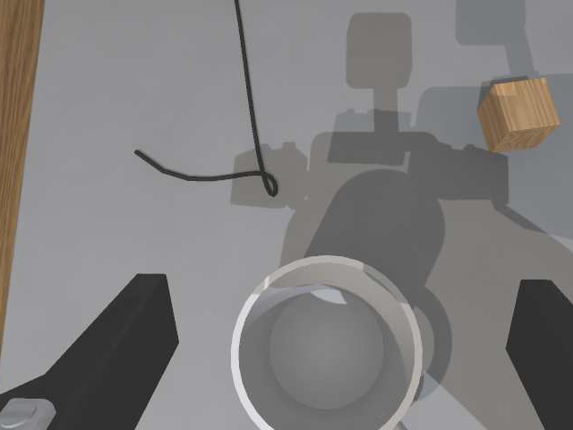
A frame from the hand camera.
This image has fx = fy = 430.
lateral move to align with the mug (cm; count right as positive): -0.8
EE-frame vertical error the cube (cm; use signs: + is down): -1.2
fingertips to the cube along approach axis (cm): 18.5
